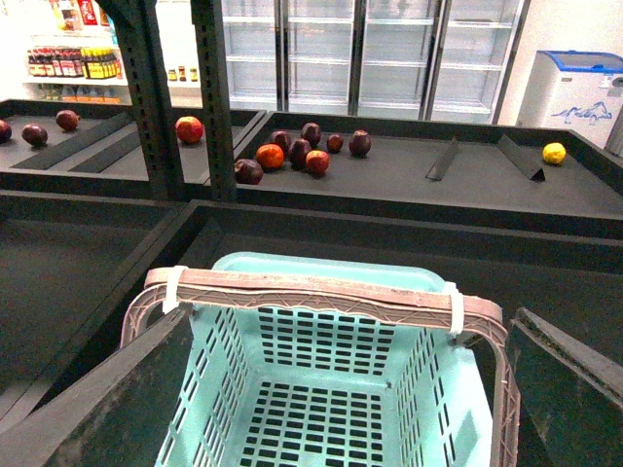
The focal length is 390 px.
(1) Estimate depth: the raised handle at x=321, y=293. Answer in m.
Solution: Roughly 0.271 meters.
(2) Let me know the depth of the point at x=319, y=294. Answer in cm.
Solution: Roughly 27.0 centimeters.
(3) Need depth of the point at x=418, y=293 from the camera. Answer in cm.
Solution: Roughly 27.3 centimeters.
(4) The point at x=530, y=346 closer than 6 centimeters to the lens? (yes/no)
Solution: No.
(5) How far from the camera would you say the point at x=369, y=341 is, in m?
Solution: Roughly 0.532 meters.
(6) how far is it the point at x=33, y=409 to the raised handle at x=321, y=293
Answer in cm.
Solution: Roughly 42.0 centimeters.
